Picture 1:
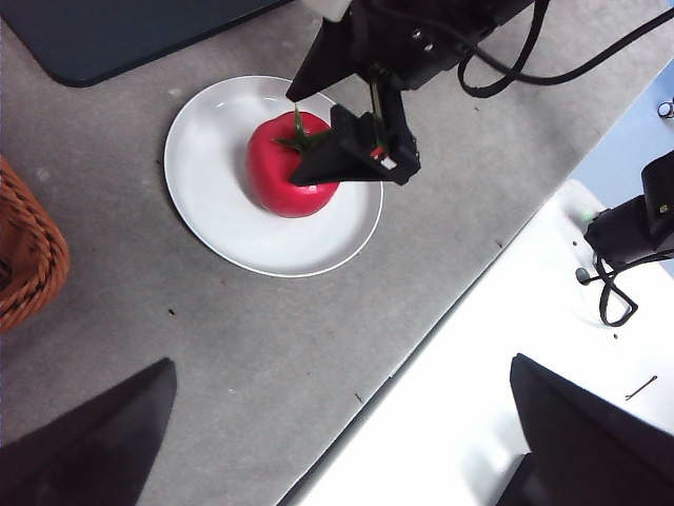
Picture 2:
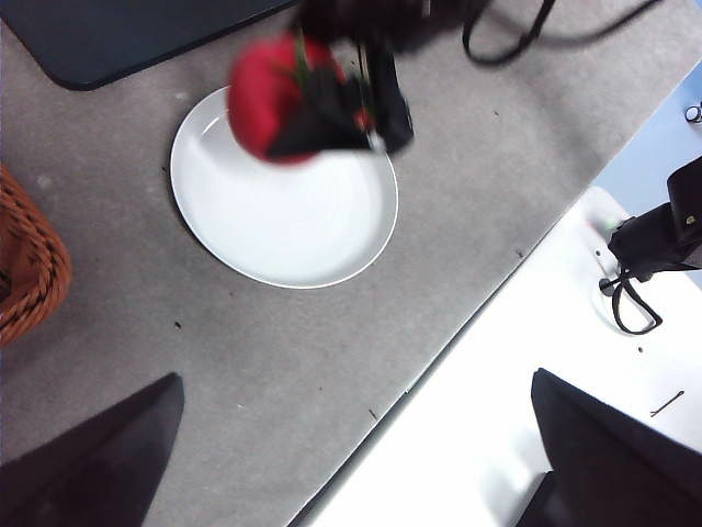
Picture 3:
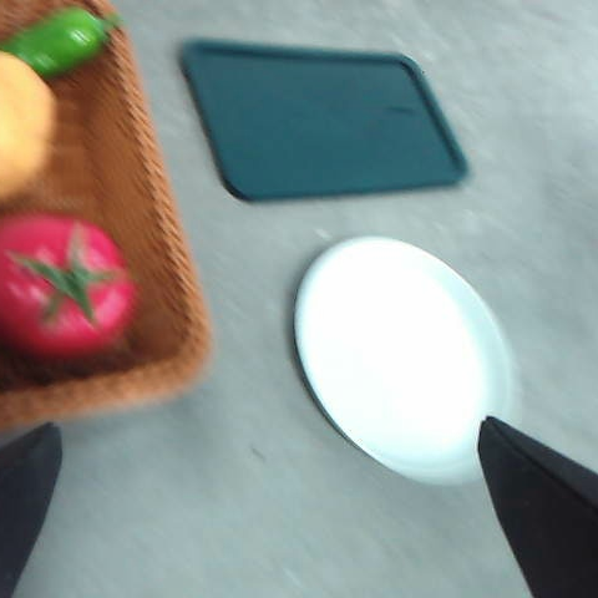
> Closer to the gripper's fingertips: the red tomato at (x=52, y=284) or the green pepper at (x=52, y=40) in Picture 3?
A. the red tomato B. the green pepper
A
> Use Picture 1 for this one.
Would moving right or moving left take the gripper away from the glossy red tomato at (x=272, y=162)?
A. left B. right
B
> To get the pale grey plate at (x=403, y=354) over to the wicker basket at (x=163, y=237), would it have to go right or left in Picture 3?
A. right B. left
B
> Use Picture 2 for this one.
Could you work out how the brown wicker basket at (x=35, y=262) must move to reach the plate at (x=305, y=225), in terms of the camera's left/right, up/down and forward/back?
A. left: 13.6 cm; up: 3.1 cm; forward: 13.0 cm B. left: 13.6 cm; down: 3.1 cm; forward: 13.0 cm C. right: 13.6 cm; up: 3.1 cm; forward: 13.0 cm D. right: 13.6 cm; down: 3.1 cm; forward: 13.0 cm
C
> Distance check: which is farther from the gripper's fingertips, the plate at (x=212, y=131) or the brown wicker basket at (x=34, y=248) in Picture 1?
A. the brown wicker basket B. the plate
B
